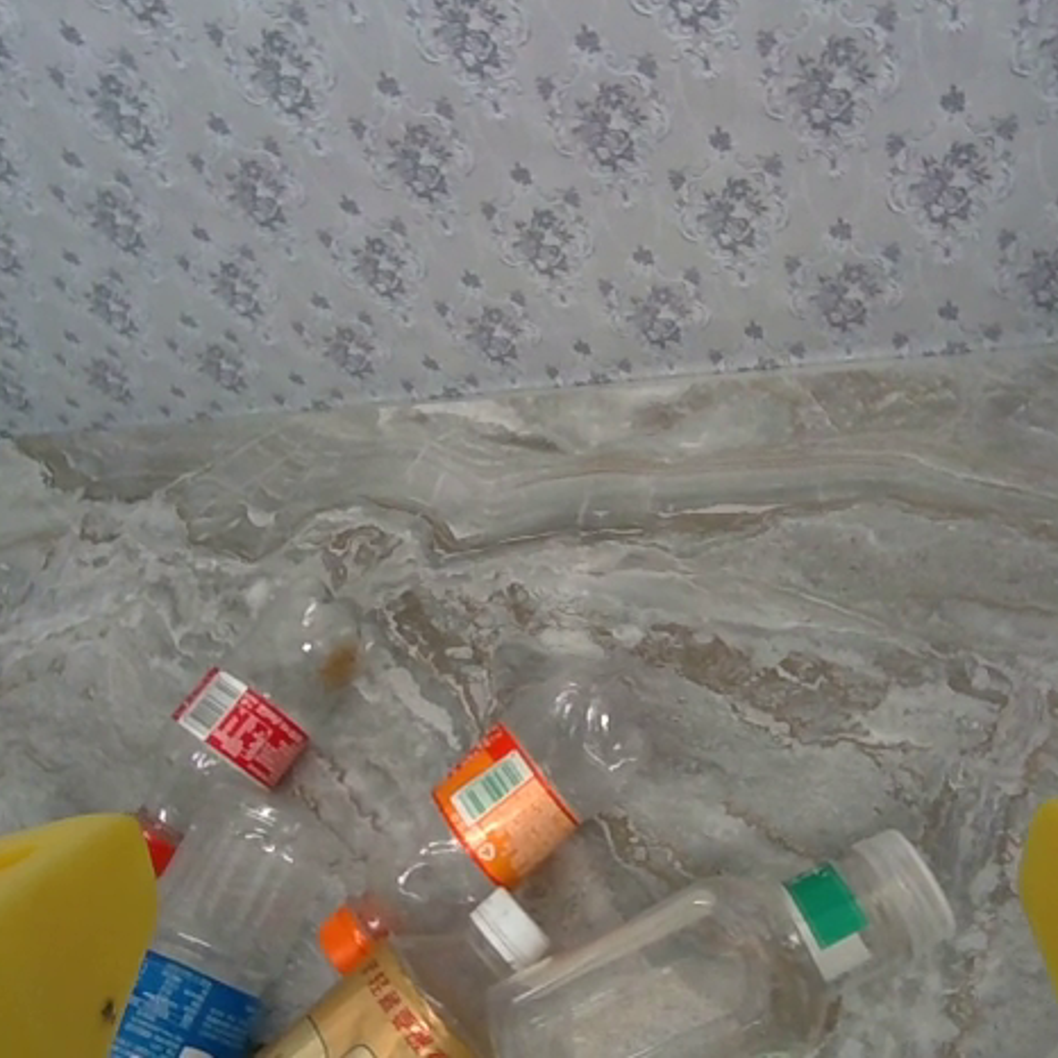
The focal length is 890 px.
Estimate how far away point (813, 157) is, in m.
0.472
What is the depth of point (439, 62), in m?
0.471
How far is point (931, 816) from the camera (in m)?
0.359
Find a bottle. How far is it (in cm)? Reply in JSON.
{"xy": [727, 972], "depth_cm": 34.1}
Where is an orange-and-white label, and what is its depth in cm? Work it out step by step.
Location: (500, 807)
Endpoints: (465, 761), (542, 860)
Size in the image = √((542 − 465)² + (860 − 761)²) = 125 px
True size ≈ 5.0 cm
Depth = focal length × true size / size in the image = 890 × 5.0 / 125 = 35.6 cm
